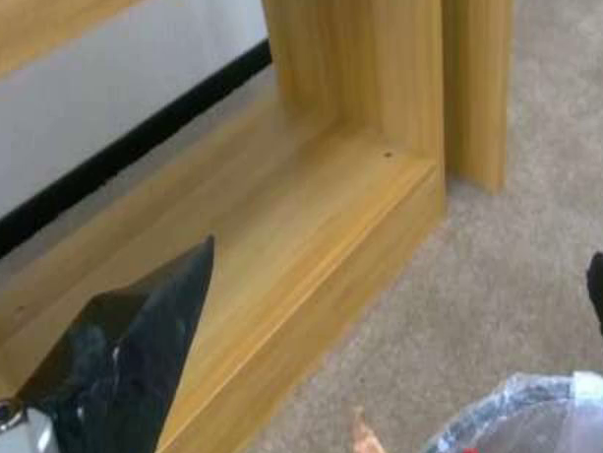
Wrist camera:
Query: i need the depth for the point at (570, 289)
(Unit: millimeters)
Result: 662
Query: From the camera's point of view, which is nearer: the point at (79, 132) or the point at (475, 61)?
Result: point at (475, 61)
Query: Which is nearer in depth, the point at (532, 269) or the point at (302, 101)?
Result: point at (532, 269)
